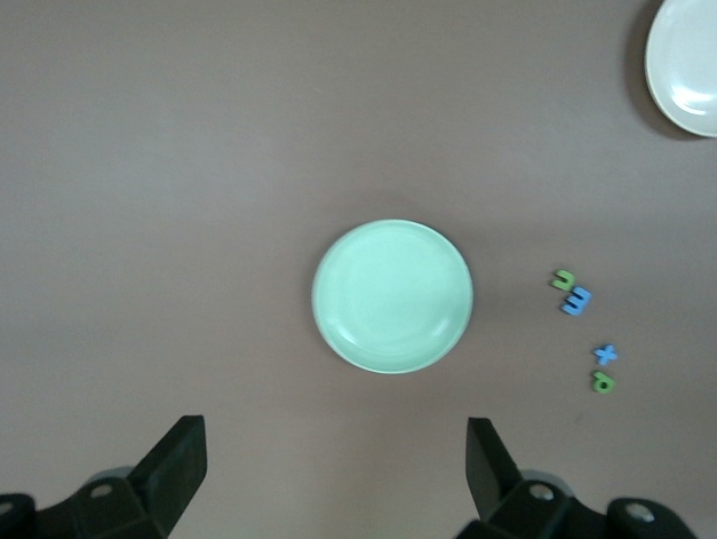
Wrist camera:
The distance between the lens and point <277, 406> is 61 cm.
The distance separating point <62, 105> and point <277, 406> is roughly 47 cm.
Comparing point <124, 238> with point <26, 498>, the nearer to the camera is point <26, 498>.
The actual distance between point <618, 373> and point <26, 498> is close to 68 cm.
